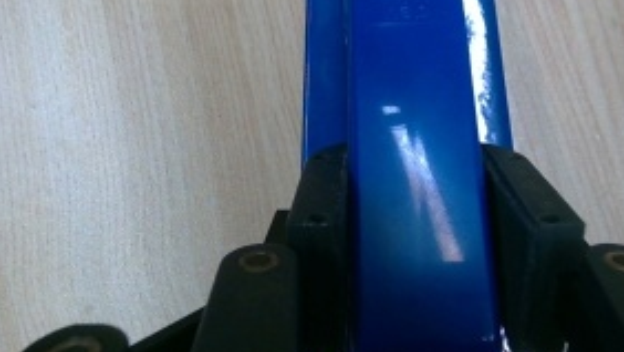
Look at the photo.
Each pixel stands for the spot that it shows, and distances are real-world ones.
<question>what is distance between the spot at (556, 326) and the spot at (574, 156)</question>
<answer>6.6 cm</answer>
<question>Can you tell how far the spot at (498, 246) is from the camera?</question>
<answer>7.9 cm</answer>
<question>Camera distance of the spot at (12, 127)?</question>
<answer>14.8 cm</answer>
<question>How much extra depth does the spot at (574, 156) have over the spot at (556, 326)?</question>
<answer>4.9 cm</answer>
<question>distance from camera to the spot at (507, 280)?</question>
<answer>7.6 cm</answer>
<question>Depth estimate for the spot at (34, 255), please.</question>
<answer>14.5 cm</answer>
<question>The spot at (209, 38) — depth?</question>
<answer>13.9 cm</answer>
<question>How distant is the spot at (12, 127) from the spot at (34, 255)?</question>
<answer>3.7 cm</answer>
